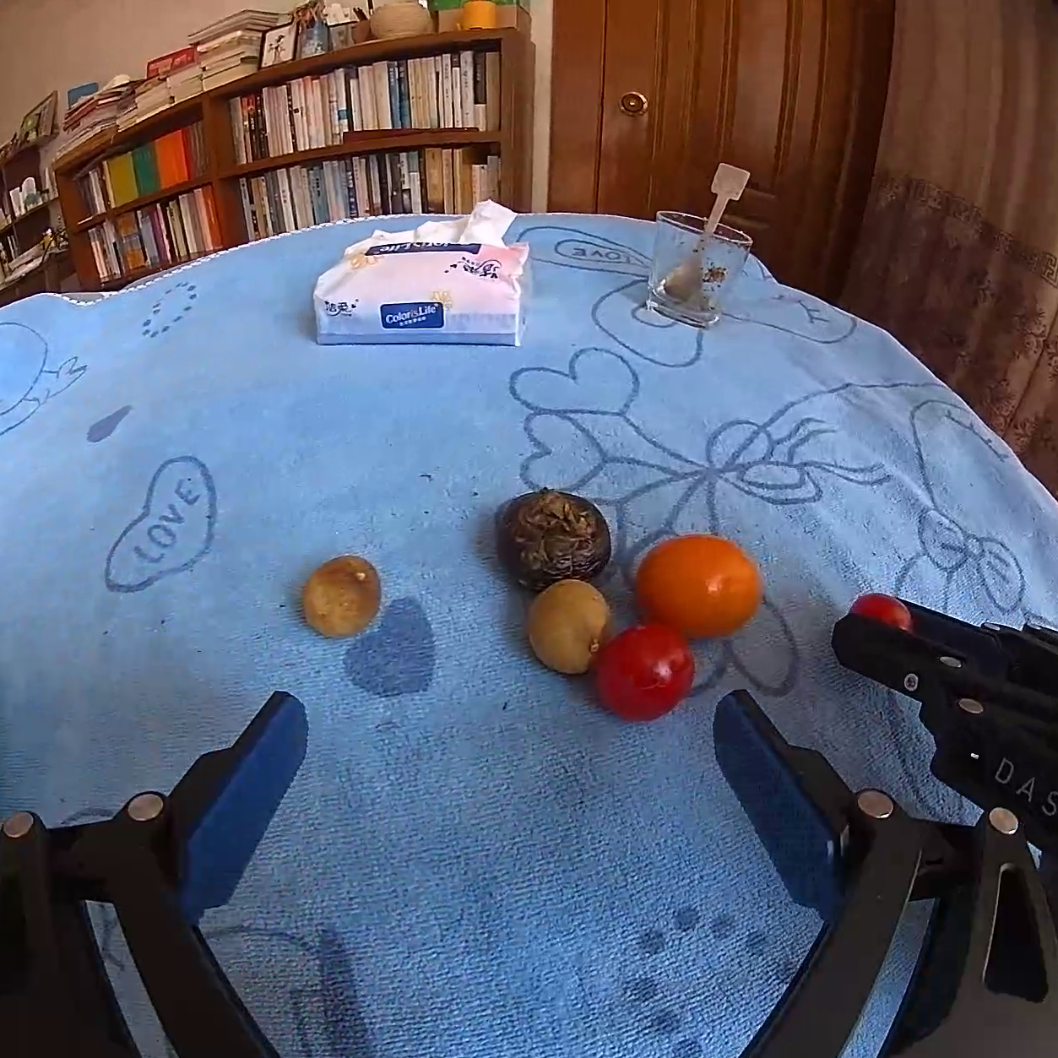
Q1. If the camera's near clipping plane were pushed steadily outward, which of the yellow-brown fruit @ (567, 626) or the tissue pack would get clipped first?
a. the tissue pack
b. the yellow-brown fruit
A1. b

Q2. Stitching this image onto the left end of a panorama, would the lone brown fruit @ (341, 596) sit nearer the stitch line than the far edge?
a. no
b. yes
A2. a

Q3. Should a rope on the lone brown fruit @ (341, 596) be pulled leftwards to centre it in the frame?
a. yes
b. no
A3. b

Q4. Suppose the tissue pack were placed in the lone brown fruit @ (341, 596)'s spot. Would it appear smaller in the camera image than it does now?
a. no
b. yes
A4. a

